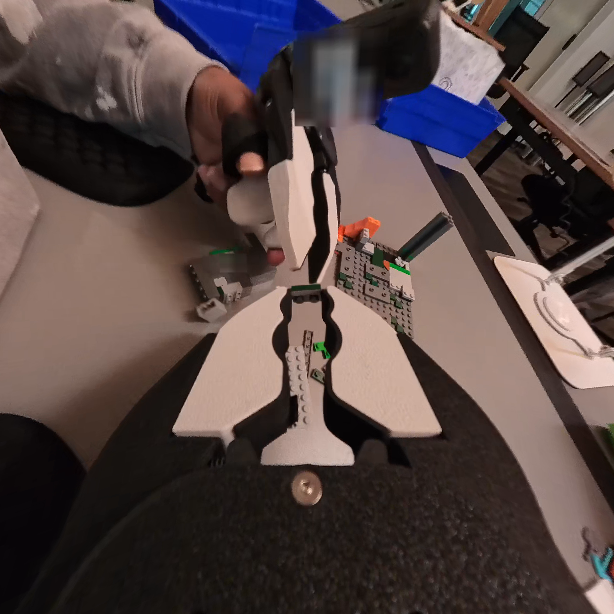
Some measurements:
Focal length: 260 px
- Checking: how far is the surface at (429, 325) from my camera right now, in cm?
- 30.3 cm
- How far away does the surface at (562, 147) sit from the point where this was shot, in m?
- 2.588 m
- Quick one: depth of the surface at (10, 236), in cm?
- 18.0 cm
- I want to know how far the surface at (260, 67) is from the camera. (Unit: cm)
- 34.9 cm
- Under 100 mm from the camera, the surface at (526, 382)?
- no
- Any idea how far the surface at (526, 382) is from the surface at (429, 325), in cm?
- 14.3 cm
